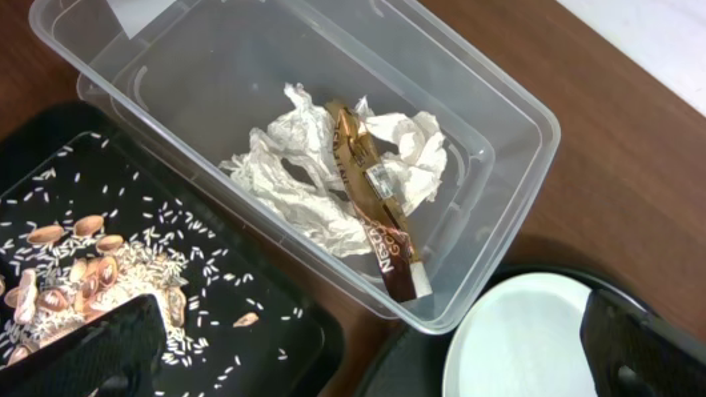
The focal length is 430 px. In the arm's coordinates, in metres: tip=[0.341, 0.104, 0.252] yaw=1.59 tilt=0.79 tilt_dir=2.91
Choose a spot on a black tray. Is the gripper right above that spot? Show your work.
Black tray: pixel (69, 141)
Spot straight below the gripper: (292, 303)
Gap right in the image ≈ -0.176 m
Gap up in the image ≈ 0.115 m
Image right, in the arm's axes = (cos(yaw), sin(yaw)) = (cos(1.59), sin(1.59)) = (-0.019, 1.000)
Image up, in the arm's axes = (-sin(yaw), cos(yaw)) = (-1.000, -0.019)
Move = gap right * image right + gap up * image up = -0.176 * (-0.019, 1.000) + 0.115 * (-1.000, -0.019) = (-0.112, -0.178) m
Target = tip + move = (0.341, 0.104) + (-0.112, -0.178) = (0.229, -0.074) m
Distance to move = sqrt((-0.112)^2 + (-0.178)^2) = 0.210 m
Lined up (within 0.02 m)? 0.210 >= 0.02, so no
